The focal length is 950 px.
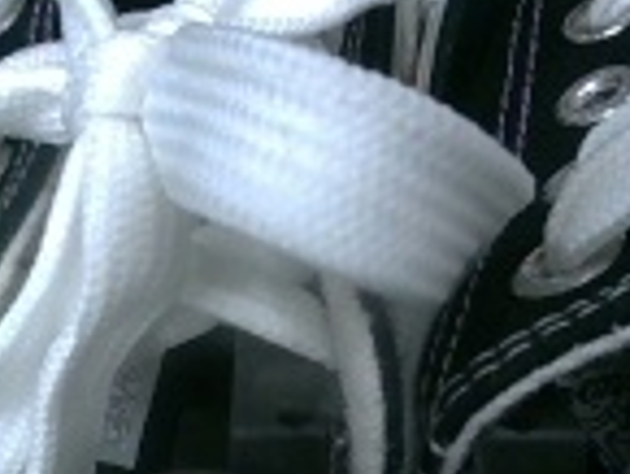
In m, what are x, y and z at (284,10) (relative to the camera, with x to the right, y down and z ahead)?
(-0.003, -0.022, 0.093)

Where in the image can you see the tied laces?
[288, 154]

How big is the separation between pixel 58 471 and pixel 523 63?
0.225 ft

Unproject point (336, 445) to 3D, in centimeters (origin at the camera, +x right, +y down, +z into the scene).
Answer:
(0.2, 1.8, 8.1)

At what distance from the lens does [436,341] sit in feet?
0.295

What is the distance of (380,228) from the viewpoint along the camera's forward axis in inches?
3.10

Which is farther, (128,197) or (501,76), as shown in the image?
(501,76)

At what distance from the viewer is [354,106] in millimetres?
78

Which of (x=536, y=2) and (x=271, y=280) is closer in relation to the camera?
(x=271, y=280)

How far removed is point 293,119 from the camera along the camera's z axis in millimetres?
78

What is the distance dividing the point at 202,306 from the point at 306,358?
1.1cm

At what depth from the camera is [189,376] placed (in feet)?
0.305

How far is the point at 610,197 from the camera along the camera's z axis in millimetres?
89

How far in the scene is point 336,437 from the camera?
0.267 ft

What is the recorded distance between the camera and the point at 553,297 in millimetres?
90

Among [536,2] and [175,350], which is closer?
[175,350]

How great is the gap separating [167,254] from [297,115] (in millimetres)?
19

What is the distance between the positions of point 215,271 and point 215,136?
1.5cm
